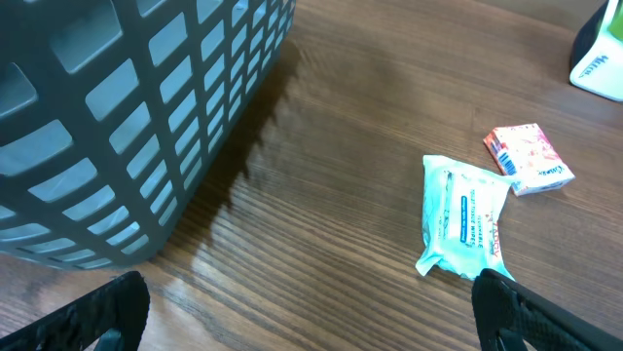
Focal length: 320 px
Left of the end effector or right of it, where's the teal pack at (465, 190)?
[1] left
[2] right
[2]
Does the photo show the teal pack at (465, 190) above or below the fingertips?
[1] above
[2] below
[1]
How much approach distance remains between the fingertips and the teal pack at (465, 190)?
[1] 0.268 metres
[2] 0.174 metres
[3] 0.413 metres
[2]
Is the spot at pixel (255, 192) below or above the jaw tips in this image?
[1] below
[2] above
[2]
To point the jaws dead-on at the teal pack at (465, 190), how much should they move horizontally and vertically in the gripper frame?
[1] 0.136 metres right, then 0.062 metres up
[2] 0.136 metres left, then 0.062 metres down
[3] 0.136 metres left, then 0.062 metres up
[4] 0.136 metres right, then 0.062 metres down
[4]
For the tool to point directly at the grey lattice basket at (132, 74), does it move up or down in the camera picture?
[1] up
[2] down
[1]
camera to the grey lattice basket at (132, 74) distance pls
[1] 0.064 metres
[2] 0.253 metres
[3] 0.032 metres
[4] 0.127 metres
[4]
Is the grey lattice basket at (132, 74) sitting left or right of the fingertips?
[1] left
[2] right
[1]
